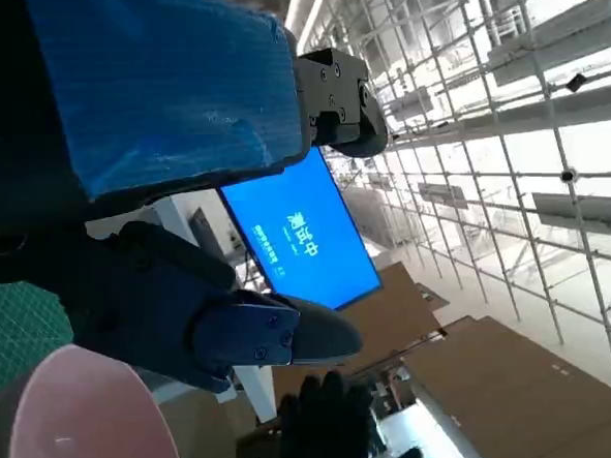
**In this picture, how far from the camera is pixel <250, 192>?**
1305 millimetres

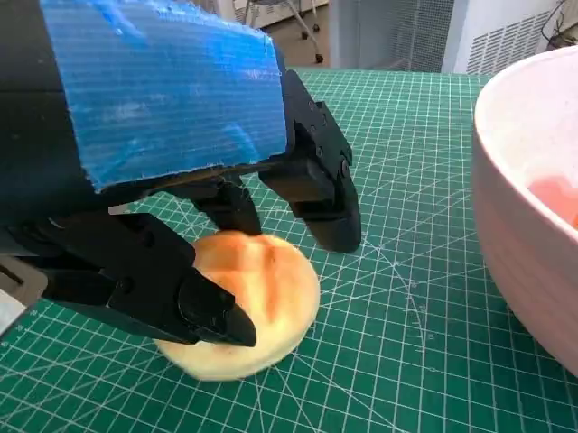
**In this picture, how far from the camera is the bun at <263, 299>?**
141 millimetres

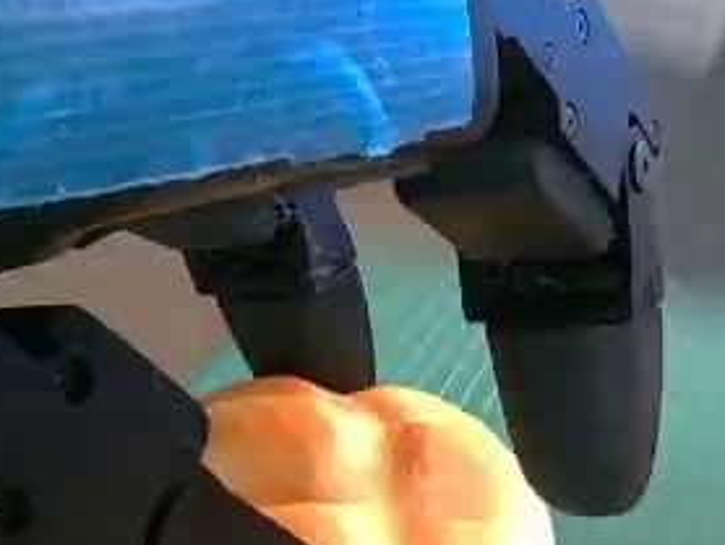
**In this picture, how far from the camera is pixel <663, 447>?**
381 millimetres

